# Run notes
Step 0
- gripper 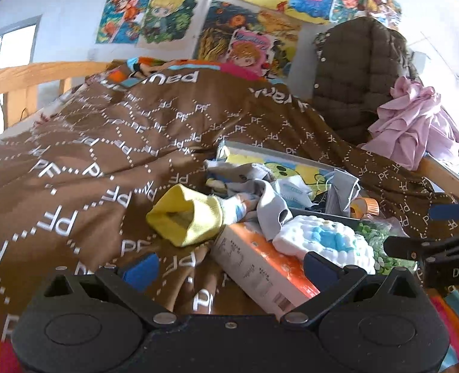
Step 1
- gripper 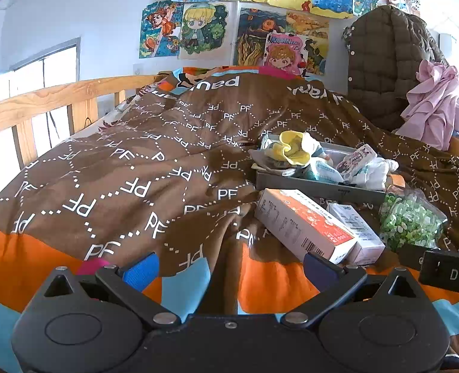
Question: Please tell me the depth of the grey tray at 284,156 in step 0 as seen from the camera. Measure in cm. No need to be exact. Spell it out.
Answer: fifty-seven centimetres

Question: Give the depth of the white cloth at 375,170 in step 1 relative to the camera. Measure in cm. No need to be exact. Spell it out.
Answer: thirty-six centimetres

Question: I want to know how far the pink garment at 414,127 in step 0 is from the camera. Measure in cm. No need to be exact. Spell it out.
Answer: fifty-one centimetres

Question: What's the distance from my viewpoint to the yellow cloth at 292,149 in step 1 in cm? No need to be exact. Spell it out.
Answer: thirty-eight centimetres

